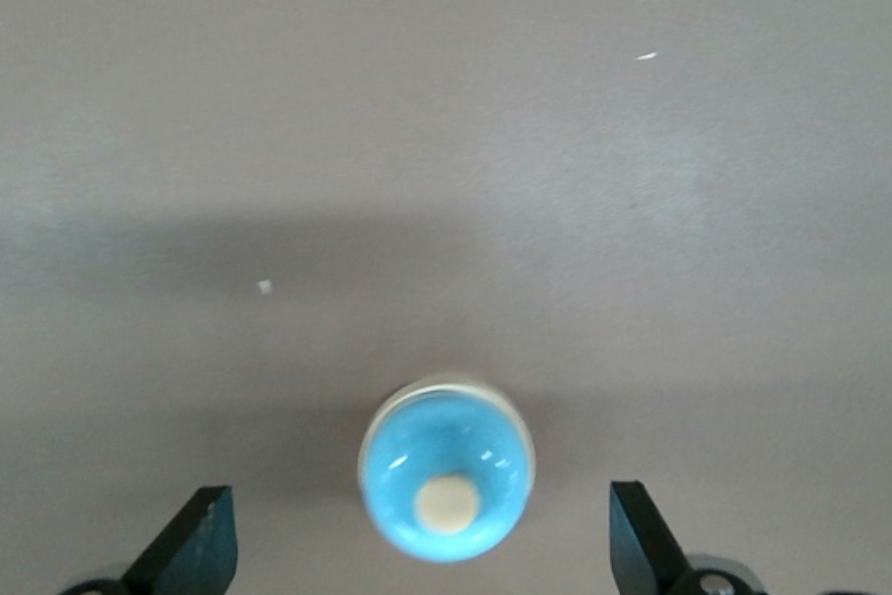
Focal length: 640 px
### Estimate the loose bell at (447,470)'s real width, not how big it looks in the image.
6.0 centimetres, roughly.

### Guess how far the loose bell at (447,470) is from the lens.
About 20.5 centimetres from the camera.

